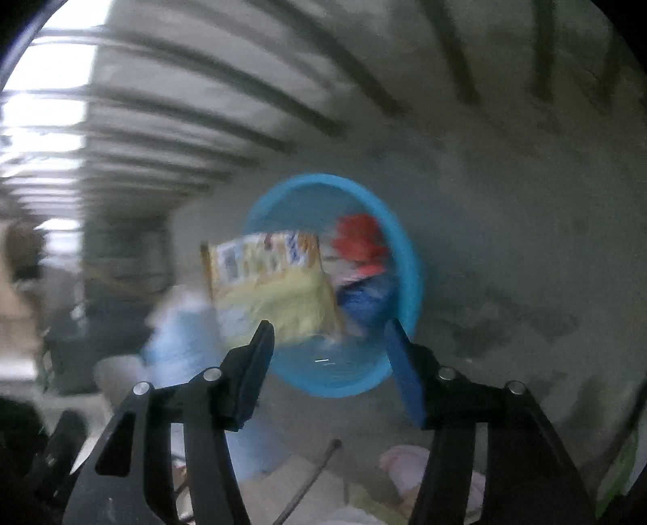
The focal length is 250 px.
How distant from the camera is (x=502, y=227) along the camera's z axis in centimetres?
33.9

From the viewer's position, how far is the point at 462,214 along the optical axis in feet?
1.250

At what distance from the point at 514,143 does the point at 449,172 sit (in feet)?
0.470

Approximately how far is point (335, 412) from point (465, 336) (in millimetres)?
356

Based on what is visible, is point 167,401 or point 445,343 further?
point 445,343

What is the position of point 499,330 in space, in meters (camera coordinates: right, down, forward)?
(0.289, 0.111, 0.342)

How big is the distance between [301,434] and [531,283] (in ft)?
2.180

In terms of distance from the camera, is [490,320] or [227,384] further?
[490,320]

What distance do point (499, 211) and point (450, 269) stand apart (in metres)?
0.134

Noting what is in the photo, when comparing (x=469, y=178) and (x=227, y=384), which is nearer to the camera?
(x=227, y=384)

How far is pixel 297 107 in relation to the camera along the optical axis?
437 millimetres

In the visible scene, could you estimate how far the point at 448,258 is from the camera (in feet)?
1.312

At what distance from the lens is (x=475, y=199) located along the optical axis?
366 millimetres

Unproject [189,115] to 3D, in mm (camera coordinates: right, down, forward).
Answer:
(-290, -313, 400)

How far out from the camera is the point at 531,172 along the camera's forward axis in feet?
0.973

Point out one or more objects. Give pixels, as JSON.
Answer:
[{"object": "yellow wrapper", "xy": [275, 283]}]

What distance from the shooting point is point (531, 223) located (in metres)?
0.306

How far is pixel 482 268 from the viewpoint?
36.8 cm
